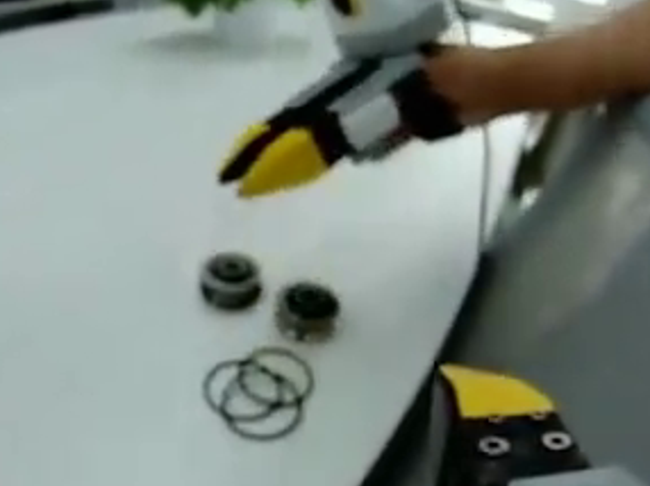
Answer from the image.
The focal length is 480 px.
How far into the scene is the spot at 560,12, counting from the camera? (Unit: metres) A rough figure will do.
approx. 4.24 metres
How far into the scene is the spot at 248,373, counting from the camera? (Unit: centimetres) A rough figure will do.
approx. 28 centimetres
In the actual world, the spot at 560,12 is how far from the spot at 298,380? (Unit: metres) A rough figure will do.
approx. 5.26 metres
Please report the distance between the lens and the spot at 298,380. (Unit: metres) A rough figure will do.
approx. 0.28 metres
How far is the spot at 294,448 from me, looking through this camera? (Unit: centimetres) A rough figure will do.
approx. 24 centimetres
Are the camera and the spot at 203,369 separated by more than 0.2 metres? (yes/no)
yes
